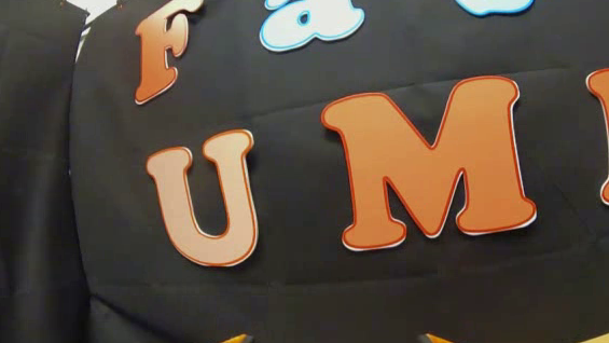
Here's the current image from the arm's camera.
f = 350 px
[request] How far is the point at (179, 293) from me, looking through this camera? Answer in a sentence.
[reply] The range from the camera to the point at (179, 293) is 78.3 centimetres.
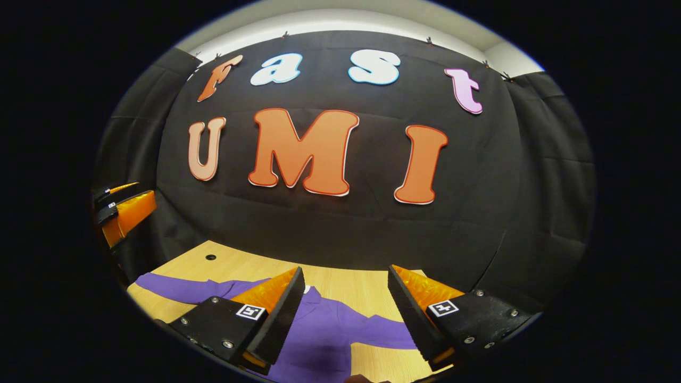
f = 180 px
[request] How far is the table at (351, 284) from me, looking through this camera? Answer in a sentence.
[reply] The range from the camera to the table at (351, 284) is 57.5 centimetres.
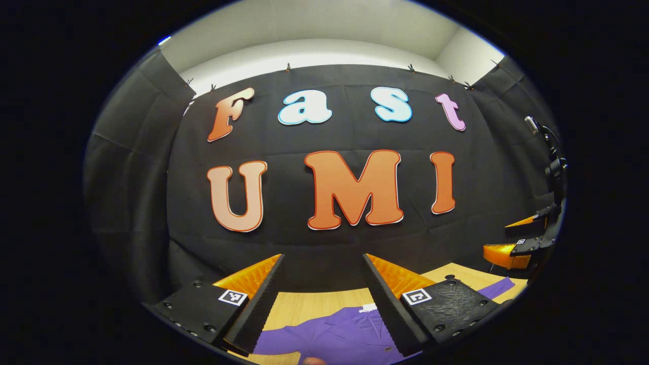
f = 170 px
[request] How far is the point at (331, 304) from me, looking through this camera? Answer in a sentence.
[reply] The range from the camera to the point at (331, 304) is 51.4 centimetres.
